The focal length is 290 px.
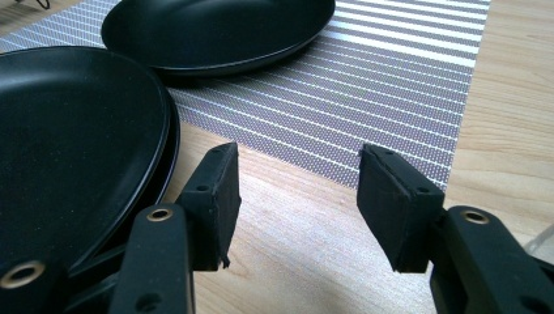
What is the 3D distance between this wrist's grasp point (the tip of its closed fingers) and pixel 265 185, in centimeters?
5.3

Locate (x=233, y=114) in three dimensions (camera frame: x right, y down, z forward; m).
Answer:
(-0.031, -0.030, 0.204)

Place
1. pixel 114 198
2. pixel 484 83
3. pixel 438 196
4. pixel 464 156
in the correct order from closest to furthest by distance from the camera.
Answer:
1. pixel 438 196
2. pixel 114 198
3. pixel 464 156
4. pixel 484 83

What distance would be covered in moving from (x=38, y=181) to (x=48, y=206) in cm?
2.2

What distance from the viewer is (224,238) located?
8.0 cm

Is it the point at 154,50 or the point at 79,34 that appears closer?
the point at 154,50

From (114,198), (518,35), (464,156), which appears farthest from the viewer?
(518,35)

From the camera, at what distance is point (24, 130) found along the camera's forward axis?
0.596 feet

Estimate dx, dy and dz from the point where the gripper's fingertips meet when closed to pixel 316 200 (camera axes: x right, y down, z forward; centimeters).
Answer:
(1.3, 1.7, 4.2)

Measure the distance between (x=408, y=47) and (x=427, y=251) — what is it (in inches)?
8.76

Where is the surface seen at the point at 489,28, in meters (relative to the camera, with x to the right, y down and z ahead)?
(0.197, -0.119, 0.260)

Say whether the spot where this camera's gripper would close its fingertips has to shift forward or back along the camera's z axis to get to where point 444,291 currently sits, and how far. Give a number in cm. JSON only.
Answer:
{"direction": "back", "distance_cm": 4.6}

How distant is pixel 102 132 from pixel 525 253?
20.0 cm

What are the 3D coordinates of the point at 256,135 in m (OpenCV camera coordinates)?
(-0.013, -0.014, 0.189)

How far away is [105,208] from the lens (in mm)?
131

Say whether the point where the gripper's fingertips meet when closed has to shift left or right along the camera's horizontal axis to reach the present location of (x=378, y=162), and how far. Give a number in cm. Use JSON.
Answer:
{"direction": "right", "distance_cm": 2.3}

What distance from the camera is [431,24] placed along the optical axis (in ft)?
0.89

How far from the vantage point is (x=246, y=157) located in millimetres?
177

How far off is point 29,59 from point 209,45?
0.438 feet

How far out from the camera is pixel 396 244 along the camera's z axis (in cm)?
7.8

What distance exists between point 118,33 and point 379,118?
9.16 inches

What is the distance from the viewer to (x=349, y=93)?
8.27 inches

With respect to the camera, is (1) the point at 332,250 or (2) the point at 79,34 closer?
(1) the point at 332,250

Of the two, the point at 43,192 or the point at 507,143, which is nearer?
the point at 43,192

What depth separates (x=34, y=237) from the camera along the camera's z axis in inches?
5.29

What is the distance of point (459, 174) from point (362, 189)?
3.67 inches

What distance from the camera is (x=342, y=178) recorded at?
0.16m
